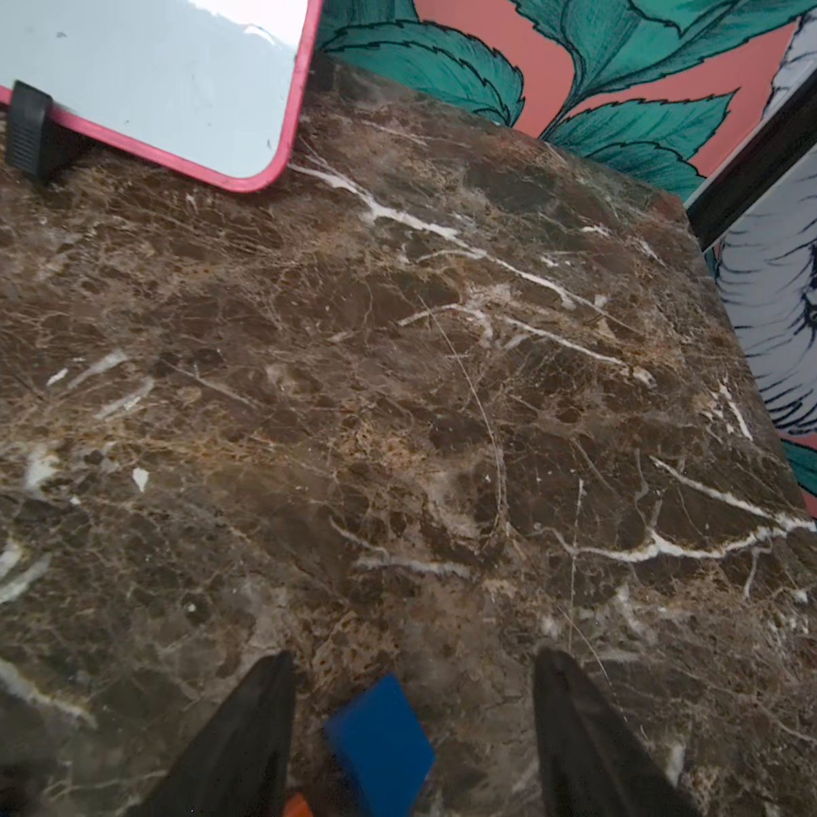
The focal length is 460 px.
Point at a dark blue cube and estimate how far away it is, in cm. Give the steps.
Pixel: (382, 729)
Opposite edges: (343, 774), (425, 732)
Apparent size = sqrt((425 - 343)^2 + (774 - 732)^2) = 92 px
True size ≈ 2.8 cm
Depth = focal length * true size / apparent size = 460 * 2.8 / 92 = 14.0 cm
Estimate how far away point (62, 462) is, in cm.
16.0
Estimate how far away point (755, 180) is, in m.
0.41
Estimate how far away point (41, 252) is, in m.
0.19
